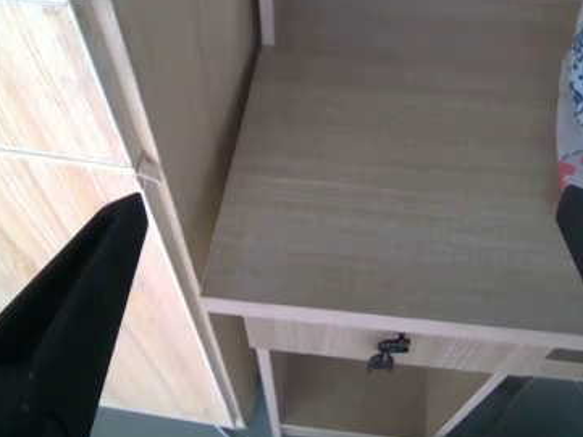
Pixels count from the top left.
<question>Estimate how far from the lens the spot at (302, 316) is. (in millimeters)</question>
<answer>438 millimeters</answer>
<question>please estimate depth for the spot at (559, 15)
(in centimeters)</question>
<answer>65.7 centimeters</answer>
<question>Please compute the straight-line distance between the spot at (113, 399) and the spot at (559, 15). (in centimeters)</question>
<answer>91.3 centimeters</answer>
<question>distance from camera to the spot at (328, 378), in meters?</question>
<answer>0.983 meters</answer>
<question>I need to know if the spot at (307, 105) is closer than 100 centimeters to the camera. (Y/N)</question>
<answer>Y</answer>
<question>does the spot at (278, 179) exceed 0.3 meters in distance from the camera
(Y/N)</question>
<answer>Y</answer>
